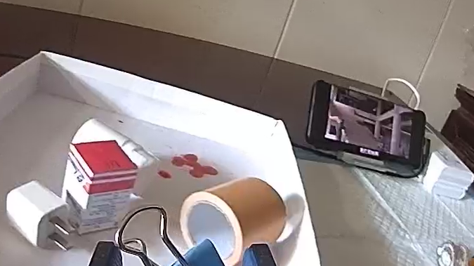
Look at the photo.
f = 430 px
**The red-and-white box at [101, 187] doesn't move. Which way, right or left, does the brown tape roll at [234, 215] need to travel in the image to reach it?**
Left.

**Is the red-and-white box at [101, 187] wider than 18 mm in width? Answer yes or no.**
Yes.

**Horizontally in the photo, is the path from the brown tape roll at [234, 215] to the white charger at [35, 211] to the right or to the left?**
Left.

